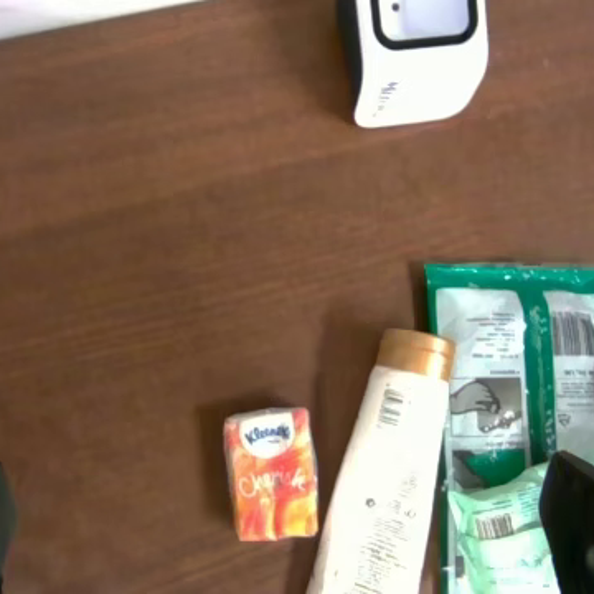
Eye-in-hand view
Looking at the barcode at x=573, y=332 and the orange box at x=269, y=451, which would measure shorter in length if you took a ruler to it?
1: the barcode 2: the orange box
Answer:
1
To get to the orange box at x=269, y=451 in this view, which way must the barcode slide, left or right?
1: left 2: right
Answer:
1
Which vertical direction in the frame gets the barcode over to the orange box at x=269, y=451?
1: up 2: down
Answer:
2
